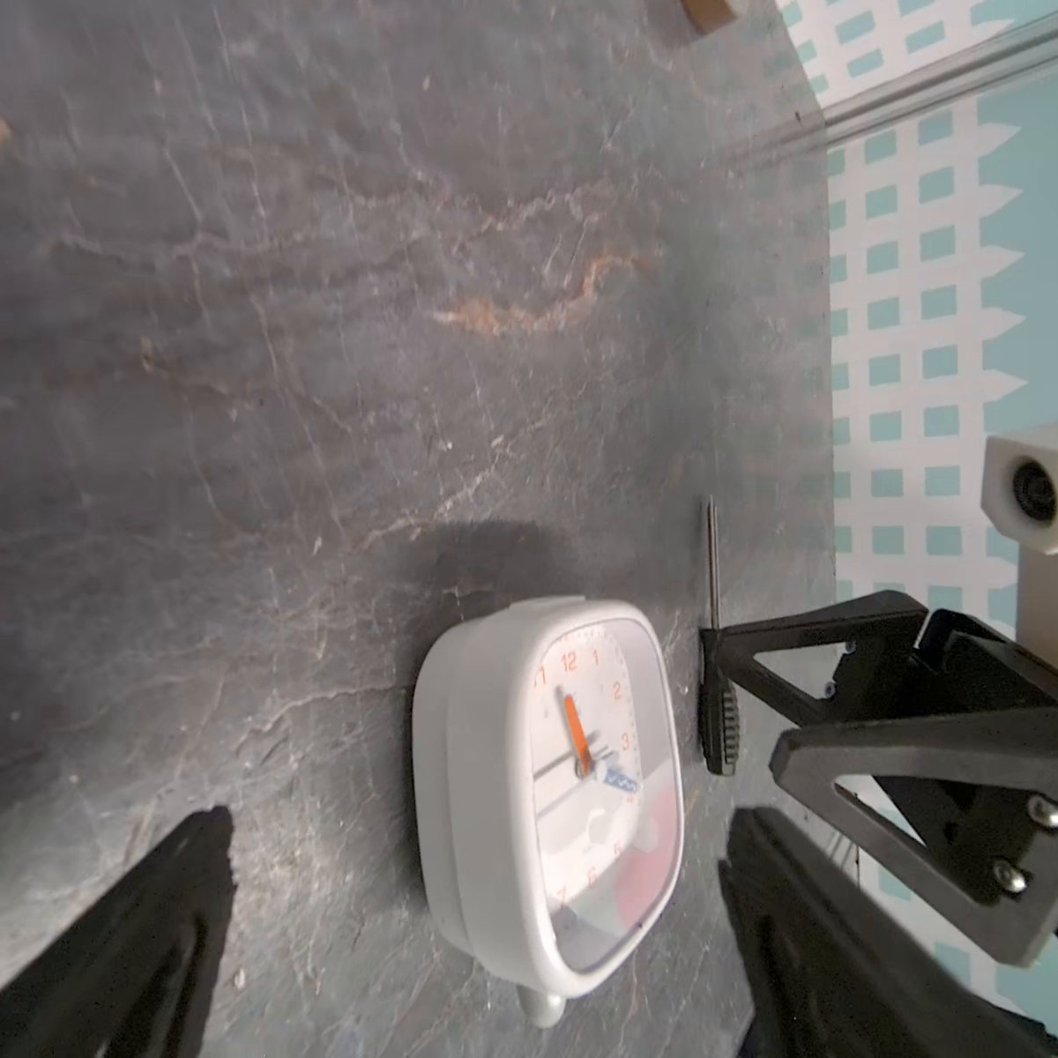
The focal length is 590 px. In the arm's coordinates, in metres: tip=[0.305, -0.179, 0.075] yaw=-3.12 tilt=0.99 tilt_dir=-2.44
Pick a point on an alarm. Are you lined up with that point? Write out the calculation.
Alarm: pixel (502, 875)
Spot straight below the gripper: (265, 767)
Error right in the image: about 0.042 m
Error up in the image: about -0.027 m
Image right, in the arm's axes = (cos(yaw), sin(yaw)) = (cos(-3.12), sin(-3.12)) = (-1.000, -0.022)
Image up, in the arm's axes = (-sin(yaw), cos(yaw)) = (0.022, -1.000)
Move = error right * image right + error up * image up = 0.042 * (-1.000, -0.022) + (-0.027) * (0.022, -1.000) = (-0.043, 0.026) m
Goal = tip + move = (0.305, -0.179) + (-0.043, 0.026) = (0.262, -0.153) m
Length of the move = sqrt((-0.043)^2 + 0.026^2) = 0.050 m
Lined up (within 0.02 m)? 0.050 >= 0.02, so no
